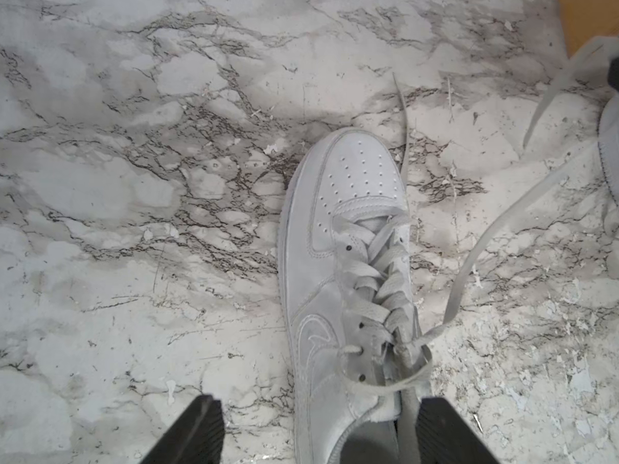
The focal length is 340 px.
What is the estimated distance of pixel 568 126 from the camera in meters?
0.35

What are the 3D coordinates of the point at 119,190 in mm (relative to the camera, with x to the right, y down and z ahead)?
(-155, -32, 285)

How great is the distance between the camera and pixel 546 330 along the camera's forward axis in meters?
0.31

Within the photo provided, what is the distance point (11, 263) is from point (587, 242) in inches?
19.81

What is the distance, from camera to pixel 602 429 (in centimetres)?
30.3

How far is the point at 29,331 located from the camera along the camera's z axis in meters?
0.26

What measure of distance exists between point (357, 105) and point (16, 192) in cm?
29.3

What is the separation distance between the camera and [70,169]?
283mm

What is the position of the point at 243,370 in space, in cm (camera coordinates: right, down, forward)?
(-5.1, 10.1, 27.4)

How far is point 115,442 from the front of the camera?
25.6cm

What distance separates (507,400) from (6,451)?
0.38 m

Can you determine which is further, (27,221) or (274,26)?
(274,26)

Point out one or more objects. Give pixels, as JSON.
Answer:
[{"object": "lace", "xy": [492, 229]}]

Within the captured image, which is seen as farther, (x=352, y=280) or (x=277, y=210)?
(x=277, y=210)

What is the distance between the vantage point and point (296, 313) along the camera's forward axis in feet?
0.78

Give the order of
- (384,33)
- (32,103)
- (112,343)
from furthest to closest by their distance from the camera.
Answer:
(384,33) → (32,103) → (112,343)

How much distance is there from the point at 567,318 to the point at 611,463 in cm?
11.7

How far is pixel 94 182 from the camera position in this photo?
283 millimetres
